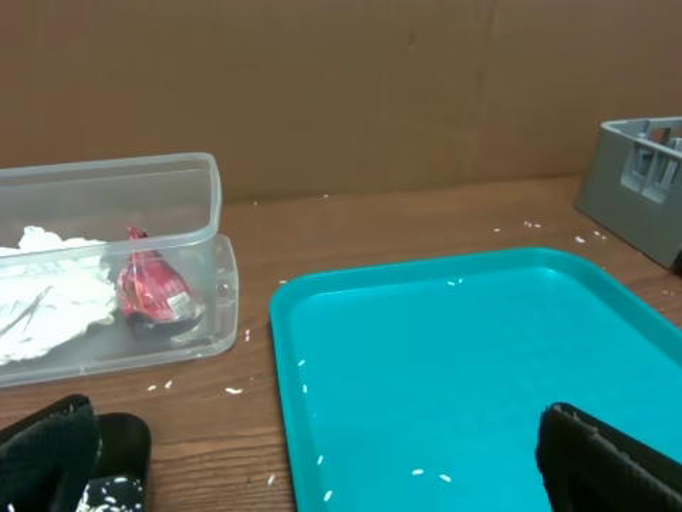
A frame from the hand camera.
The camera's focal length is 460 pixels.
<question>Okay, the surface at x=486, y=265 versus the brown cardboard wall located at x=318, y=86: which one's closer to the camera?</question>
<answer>the surface at x=486, y=265</answer>
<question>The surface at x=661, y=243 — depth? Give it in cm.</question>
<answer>47.2 cm</answer>
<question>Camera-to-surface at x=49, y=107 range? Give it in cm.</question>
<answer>50.1 cm</answer>
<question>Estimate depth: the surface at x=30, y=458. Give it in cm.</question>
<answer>7.2 cm</answer>
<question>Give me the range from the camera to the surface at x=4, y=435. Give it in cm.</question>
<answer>7.0 cm</answer>
